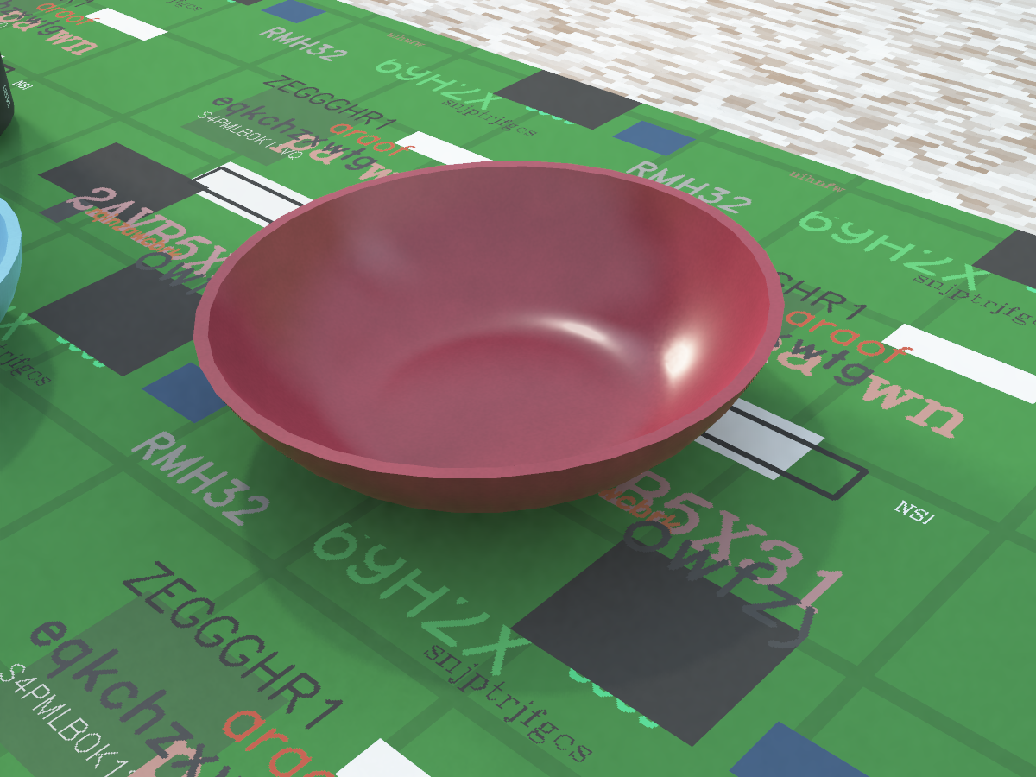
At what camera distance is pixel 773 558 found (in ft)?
0.935

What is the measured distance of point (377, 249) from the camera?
1.153 feet

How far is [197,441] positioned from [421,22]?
214.7 centimetres

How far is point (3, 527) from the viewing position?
303 millimetres

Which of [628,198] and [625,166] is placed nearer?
[628,198]

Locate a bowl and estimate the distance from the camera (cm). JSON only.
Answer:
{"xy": [489, 331], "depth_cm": 34.8}

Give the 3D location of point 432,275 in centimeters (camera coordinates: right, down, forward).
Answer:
(-2.1, -2.8, 35.4)

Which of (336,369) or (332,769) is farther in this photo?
(336,369)

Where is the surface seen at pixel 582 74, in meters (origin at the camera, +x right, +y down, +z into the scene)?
(0.097, -0.472, 2.180)

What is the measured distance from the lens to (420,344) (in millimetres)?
345

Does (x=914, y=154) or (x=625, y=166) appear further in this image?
(x=914, y=154)

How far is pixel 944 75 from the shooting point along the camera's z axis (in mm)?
2121

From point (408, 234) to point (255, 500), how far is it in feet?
0.273

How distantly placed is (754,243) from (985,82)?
1.926 metres

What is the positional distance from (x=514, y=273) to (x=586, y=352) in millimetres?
31

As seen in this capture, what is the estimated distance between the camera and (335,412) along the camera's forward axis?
0.321m

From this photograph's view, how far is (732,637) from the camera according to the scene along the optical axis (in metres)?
0.268

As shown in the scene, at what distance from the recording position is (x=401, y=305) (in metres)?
0.350
